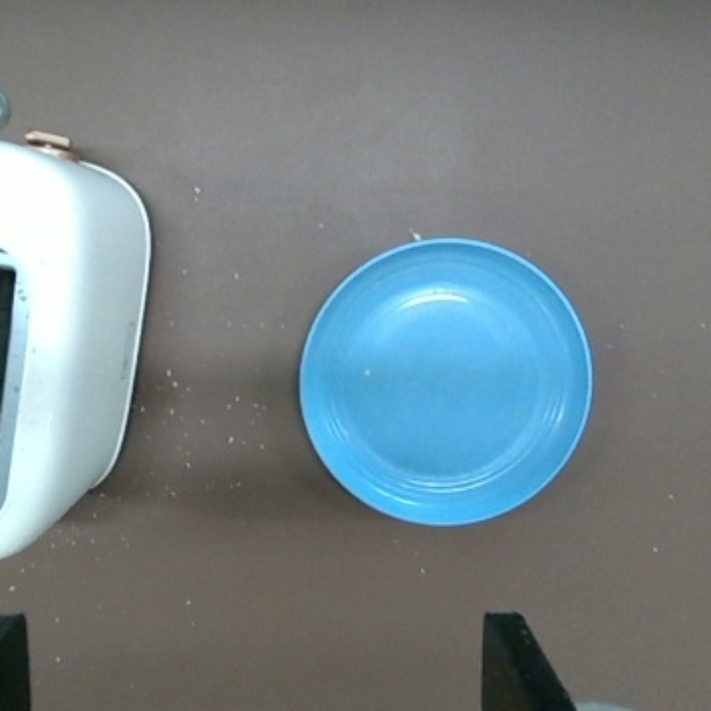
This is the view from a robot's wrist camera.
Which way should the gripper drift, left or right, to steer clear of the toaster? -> Right.
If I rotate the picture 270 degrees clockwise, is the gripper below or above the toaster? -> Above.
